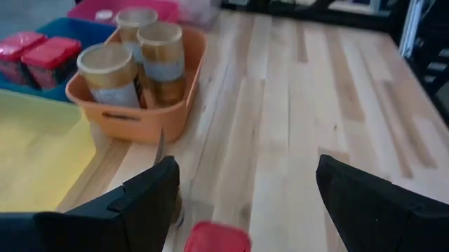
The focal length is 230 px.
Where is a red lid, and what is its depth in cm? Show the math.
Pixel: (214, 237)
Endpoints: (189, 236), (248, 236)
Apparent size = 248 − 189 = 59 px
Actual size ≈ 4.5 cm
Depth = focal length × actual size ÷ apparent size = 230 × 4.5 ÷ 59 = 17.5 cm
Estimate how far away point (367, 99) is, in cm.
42.6
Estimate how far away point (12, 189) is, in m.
0.264
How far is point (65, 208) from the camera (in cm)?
25.6
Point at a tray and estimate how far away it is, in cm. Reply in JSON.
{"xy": [135, 124], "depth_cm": 28.2}
